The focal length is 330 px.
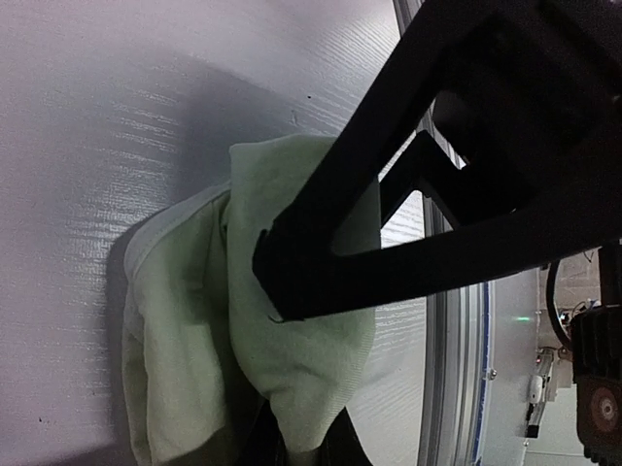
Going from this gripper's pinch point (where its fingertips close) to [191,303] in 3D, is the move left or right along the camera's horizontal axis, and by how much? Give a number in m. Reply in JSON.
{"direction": "left", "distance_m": 0.028}

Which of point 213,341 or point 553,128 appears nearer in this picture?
point 553,128

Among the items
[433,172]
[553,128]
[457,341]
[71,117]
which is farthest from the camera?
[457,341]

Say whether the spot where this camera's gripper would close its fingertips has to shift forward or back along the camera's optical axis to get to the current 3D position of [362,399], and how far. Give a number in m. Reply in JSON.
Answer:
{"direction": "forward", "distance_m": 0.043}

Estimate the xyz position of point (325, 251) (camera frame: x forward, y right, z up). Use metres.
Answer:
(0.061, 0.004, -0.005)

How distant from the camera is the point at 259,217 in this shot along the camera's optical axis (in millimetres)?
79

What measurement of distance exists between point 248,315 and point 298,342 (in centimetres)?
1.3

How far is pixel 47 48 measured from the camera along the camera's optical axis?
0.06 m

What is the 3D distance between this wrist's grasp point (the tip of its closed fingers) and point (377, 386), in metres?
0.07

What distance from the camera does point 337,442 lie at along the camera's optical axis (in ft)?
0.20

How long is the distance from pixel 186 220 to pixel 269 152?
0.03m

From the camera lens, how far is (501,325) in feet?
0.90

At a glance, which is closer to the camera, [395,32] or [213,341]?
[213,341]

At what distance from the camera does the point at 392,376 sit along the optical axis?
0.509ft

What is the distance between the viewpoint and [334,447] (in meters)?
0.06

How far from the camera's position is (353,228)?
0.237 ft

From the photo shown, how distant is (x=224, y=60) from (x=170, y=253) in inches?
2.78

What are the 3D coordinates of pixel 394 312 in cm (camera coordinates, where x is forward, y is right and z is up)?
(16.1, 4.7, -4.3)

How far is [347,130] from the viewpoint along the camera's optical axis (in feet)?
0.20

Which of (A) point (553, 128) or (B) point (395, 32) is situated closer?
(A) point (553, 128)

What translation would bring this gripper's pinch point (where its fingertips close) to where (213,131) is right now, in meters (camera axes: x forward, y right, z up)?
(0.006, -0.028, 0.083)

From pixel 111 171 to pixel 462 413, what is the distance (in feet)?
0.84

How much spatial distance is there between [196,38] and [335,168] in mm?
77

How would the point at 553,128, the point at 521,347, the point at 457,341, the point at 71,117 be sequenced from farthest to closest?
the point at 521,347 > the point at 457,341 > the point at 71,117 > the point at 553,128

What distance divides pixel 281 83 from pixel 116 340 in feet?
0.35

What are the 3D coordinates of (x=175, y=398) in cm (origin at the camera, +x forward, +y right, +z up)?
(7.2, -3.2, -4.4)

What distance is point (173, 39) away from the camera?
91 millimetres
